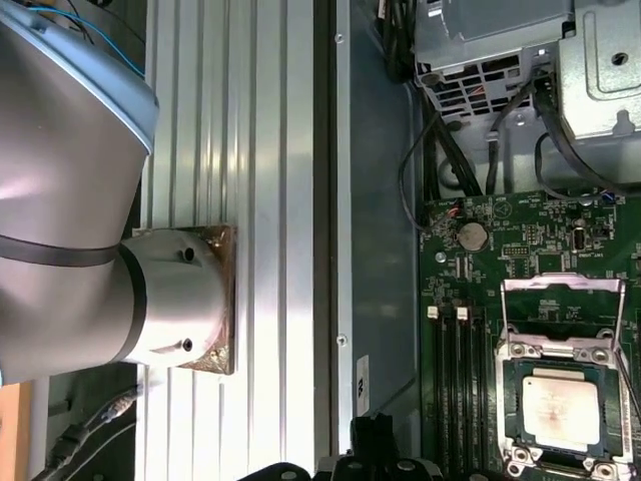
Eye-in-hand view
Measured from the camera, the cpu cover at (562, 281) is 26.1 centimetres away.
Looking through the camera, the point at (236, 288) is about 40.9 centimetres away.
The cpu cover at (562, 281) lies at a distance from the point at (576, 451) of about 10.8 centimetres.
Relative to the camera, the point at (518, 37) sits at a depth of 21.0 centimetres.
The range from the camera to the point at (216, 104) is 42.1 centimetres.
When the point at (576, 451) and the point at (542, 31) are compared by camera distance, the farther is the point at (576, 451).
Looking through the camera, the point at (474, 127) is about 29.6 centimetres away.
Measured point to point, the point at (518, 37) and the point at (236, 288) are 31.6 centimetres apart.
